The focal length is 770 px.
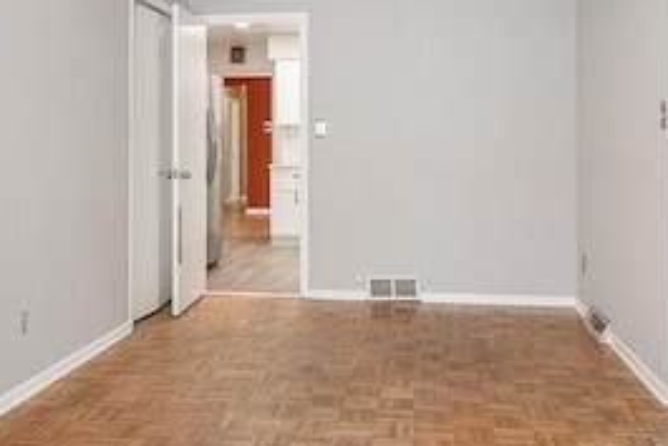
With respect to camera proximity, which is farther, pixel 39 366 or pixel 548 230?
pixel 548 230

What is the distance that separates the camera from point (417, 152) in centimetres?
590

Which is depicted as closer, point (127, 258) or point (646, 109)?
point (646, 109)

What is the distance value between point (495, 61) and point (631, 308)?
224cm

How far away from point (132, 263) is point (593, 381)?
9.18 feet

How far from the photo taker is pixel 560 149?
5.77 meters

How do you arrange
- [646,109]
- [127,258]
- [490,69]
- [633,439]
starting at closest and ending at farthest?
1. [633,439]
2. [646,109]
3. [127,258]
4. [490,69]

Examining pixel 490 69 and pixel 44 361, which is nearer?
pixel 44 361

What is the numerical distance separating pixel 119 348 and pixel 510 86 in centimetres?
337

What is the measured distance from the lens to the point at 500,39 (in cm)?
573

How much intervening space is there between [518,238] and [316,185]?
1.57m

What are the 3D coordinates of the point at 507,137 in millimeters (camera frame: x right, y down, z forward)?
(1297, -664, 5806)

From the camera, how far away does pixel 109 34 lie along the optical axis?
444 cm

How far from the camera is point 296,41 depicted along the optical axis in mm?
8924

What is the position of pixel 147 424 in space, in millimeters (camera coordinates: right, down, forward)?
(-808, 852, 3343)

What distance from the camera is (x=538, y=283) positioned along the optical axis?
588cm

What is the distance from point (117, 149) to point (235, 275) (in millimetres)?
2736

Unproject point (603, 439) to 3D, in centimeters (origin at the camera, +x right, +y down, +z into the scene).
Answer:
(109, 86, 328)

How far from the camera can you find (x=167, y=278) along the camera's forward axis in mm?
5682

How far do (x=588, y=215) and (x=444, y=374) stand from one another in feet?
6.24

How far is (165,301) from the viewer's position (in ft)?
18.5

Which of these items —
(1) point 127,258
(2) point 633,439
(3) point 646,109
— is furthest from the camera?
(1) point 127,258

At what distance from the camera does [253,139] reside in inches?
518
